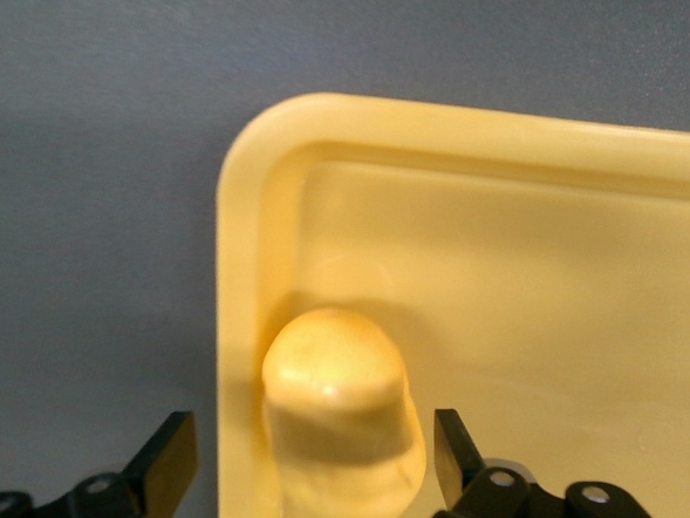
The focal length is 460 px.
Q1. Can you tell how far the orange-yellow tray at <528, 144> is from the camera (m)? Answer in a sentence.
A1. It's about 0.142m away.

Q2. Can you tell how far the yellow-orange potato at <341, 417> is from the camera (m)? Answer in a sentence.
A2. It's about 0.152m away.

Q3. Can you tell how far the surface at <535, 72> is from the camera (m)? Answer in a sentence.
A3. It's about 0.159m away.

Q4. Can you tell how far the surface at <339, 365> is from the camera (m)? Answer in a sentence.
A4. It's about 0.151m away.

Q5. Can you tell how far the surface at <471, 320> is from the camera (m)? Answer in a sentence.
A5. It's about 0.181m away.

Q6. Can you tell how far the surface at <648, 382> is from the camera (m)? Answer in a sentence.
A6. It's about 0.184m away.

